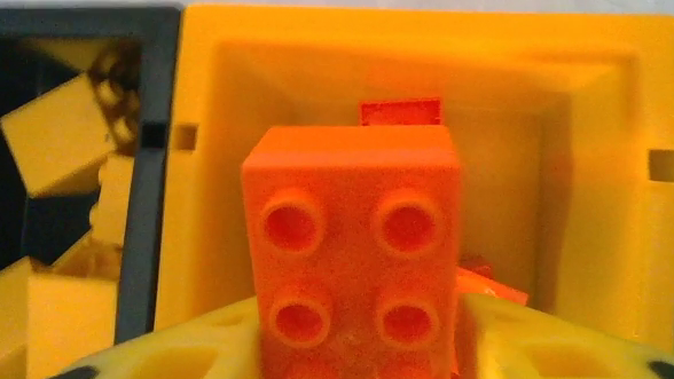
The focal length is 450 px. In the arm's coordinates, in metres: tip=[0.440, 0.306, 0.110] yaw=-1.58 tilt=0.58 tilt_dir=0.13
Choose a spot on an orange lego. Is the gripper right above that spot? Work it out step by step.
Orange lego: at (352, 237)
Spot straight below the gripper: (368, 317)
Error right in the picture ≈ 0.001 m
Error up in the picture ≈ 0.019 m
Picture right, in the arm's axes = (cos(yaw), sin(yaw)) = (cos(-1.58), sin(-1.58)) = (-0.009, -1.000)
Picture up, in the arm's axes = (-sin(yaw), cos(yaw)) = (1.000, -0.009)
Move = error right · picture right + error up · picture up = 0.001 · (-0.009, -1.000) + 0.019 · (1.000, -0.009) = (0.019, -0.001) m
Target = tip + move = (0.440, 0.306) + (0.019, -0.001) = (0.459, 0.305) m
Length of the move = √(0.019² + (-0.001)²) = 0.019 m
Lined up (within 0.02 m)? 0.019 < 0.02, so yes
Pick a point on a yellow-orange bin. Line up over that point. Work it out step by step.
Yellow-orange bin: at (424, 28)
Spot straight below the gripper: (368, 317)
Error right in the picture ≈ 0.014 m
Error up in the picture ≈ 0.066 m
Picture right, in the arm's axes = (cos(yaw), sin(yaw)) = (cos(-1.58), sin(-1.58)) = (-0.009, -1.000)
Picture up, in the arm's axes = (-sin(yaw), cos(yaw)) = (1.000, -0.009)
Move = error right · picture right + error up · picture up = 0.014 · (-0.009, -1.000) + 0.066 · (1.000, -0.009) = (0.066, -0.015) m
Target = tip + move = (0.440, 0.306) + (0.066, -0.015) = (0.506, 0.291) m
Length of the move = √(0.066² + (-0.015)²) = 0.068 m
Lined up before moving (within 0.02 m)? 0.068 ≥ 0.02, so no
